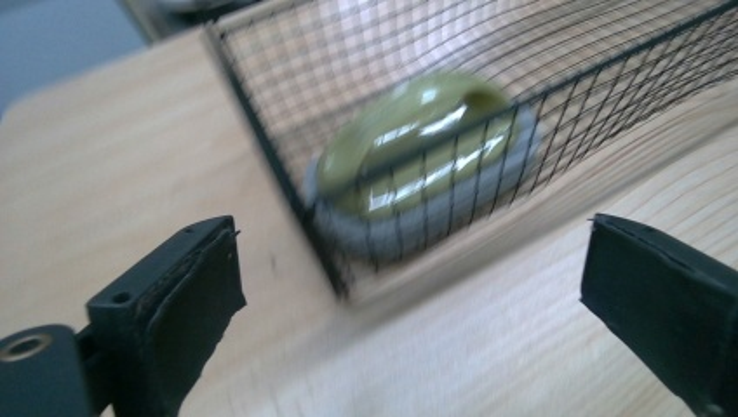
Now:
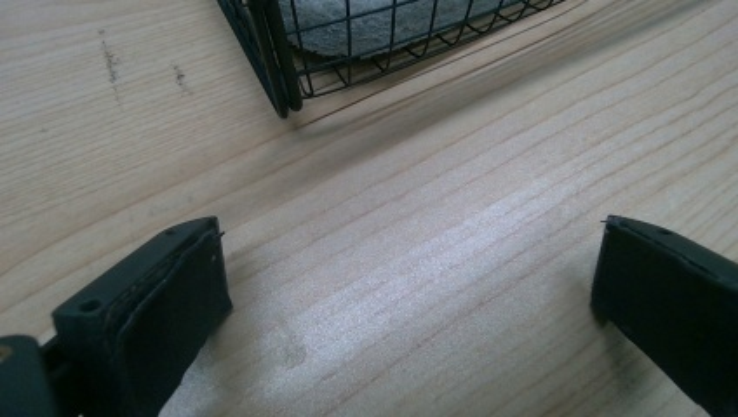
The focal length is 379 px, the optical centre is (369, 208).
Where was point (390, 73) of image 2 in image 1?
[409, 257]
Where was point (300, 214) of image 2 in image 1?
[351, 366]
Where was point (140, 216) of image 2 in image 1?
[253, 366]
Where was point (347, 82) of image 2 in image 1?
[380, 267]
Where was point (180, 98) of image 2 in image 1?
[274, 278]
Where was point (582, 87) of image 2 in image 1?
[543, 264]
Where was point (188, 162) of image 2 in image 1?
[281, 327]
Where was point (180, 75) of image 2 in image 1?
[273, 260]
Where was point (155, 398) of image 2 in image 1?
on the gripper
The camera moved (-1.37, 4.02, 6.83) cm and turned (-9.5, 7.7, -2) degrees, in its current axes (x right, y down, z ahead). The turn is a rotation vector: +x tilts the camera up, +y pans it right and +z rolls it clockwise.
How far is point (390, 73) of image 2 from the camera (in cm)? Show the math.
Match in image 1: (409, 257)
Lens distortion: small
Without the rotation = (409, 257) rotated by (9.5, -7.7, 2) degrees = (357, 194)
Disparity in y = 194 - 73 = 121 px
Pixels from centre = 194 - 208 = -14 px
Depth = (focal length · move down - pixels from centre · move ahead) / disparity = (379 · 4.02 - (-14) · 6.83) / 121 = (1523.58 - (-95.62)) / 121 = 1619.2 / 121 = 13.4 cm
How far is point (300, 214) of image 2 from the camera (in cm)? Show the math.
Match in image 1: (351, 366)
Lens distortion: small
Without the rotation = (351, 366) rotated by (9.5, -7.7, 2) degrees = (297, 297)
Disparity in y = 297 - 214 = 83 px
Pixels from centre = 297 - 208 = 89 px
Depth = (focal length · move down - pixels from centre · move ahead) / disparity = (379 · 4.02 - 89 · 6.83) / 83 = (1523.58 - 607.87) / 83 = 915.71 / 83 = 11.0 cm
